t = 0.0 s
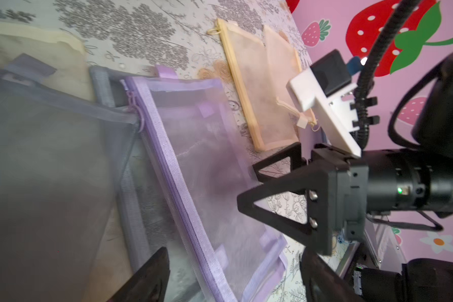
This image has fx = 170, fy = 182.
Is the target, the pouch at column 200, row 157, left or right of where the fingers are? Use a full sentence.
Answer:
Compared with the jaws, the pouch at column 200, row 157 is off to the left.
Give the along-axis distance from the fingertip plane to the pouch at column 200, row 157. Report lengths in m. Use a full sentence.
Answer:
The approach-axis offset between the TCP and the pouch at column 200, row 157 is 0.112 m.
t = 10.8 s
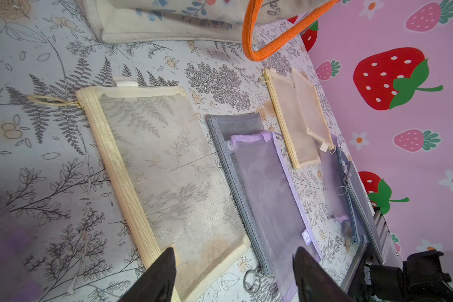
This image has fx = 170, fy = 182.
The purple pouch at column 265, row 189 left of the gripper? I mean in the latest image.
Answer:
No
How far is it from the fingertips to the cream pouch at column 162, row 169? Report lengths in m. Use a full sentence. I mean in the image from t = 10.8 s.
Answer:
The separation between the fingertips and the cream pouch at column 162, row 169 measures 0.138 m.
